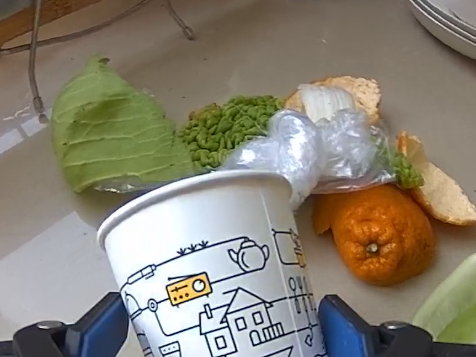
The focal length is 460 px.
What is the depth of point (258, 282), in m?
0.119
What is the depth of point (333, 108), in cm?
28.8
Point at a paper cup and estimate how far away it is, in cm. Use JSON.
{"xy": [207, 259], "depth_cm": 11.9}
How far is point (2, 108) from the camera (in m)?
0.319
